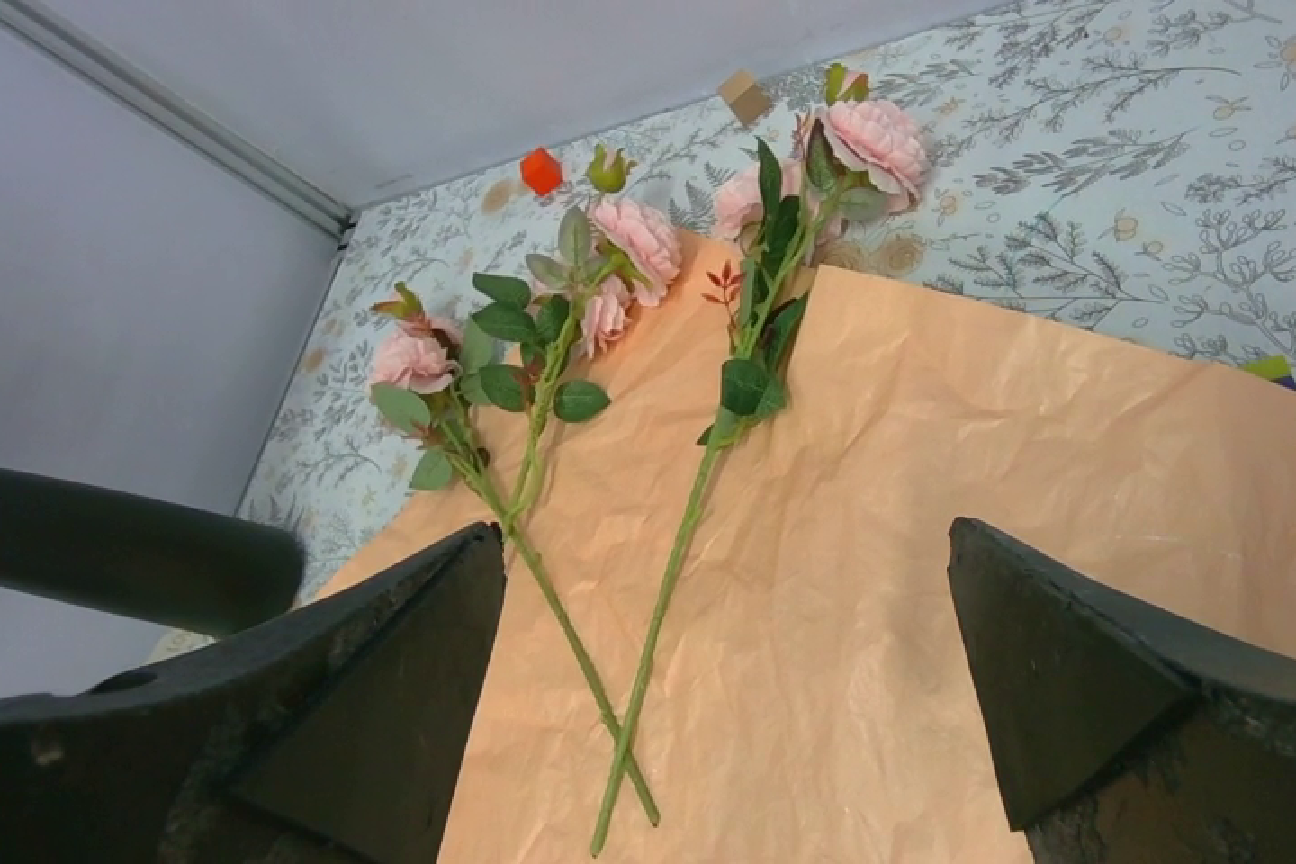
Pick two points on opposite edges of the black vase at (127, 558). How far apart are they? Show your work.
True size ~ 8.4 cm
Edge pixels: (115, 613), (141, 497)
Size in the image = sqrt((141 - 115)**2 + (613 - 497)**2) = 119 px
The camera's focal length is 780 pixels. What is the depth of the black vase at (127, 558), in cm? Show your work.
Distance = focal length * true size / size in the image = 780 * 8.4 / 119 = 55.1 cm
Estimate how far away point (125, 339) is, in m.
0.745
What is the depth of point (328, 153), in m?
0.797
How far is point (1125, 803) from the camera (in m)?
0.083
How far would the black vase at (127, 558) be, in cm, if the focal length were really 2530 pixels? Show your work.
Distance = focal length * true size / size in the image = 2530 * 8.4 / 119 = 178.6 cm
